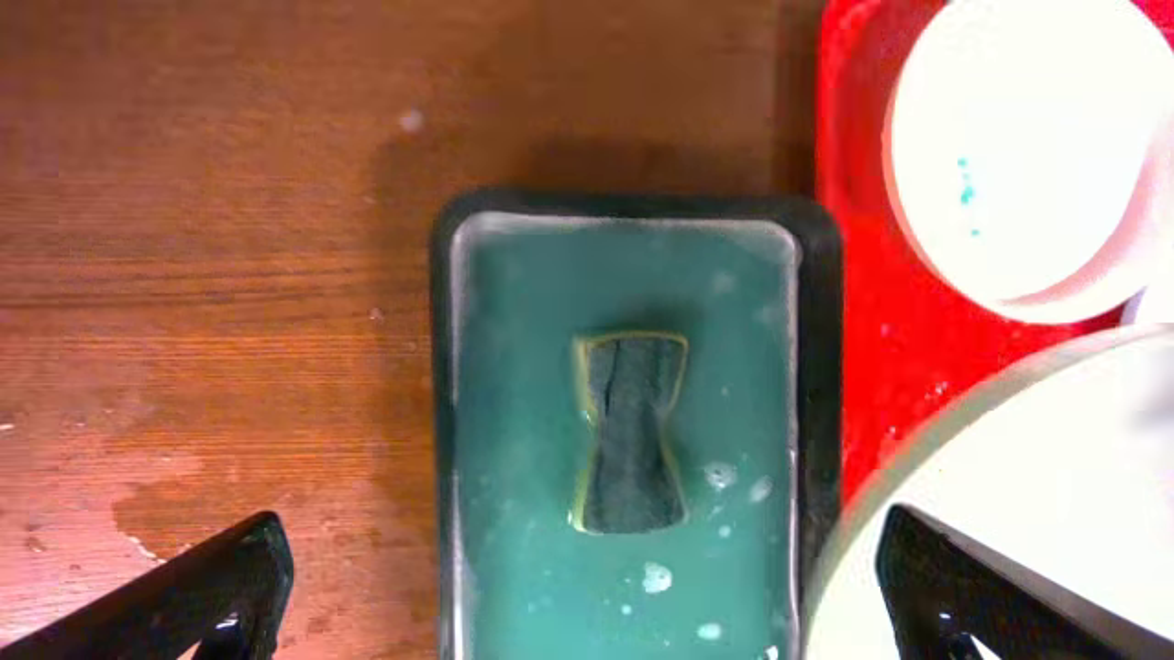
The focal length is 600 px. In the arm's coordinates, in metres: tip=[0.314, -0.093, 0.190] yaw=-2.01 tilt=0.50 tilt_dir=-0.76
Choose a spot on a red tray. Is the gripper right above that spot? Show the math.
Red tray: pixel (927, 341)
Where the gripper would land: (520, 406)
Gap right in the image ≈ 0.224 m
Gap up in the image ≈ 0.033 m
Image right, in the arm's axes = (cos(yaw), sin(yaw)) = (cos(-2.01), sin(-2.01)) = (-0.425, -0.905)
Image up, in the arm's axes = (-sin(yaw), cos(yaw)) = (0.905, -0.425)
Move = gap right × image right + gap up × image up = 0.224 × (-0.425, -0.905) + 0.033 × (0.905, -0.425) = (-0.065, -0.217) m
New position = tip + move = (0.314, -0.093) + (-0.065, -0.217) = (0.249, -0.310) m
Distance to move = √((-0.065)² + (-0.217)²) = 0.227 m
Lined up (within 0.02 m)? 0.227 ≥ 0.02, so no
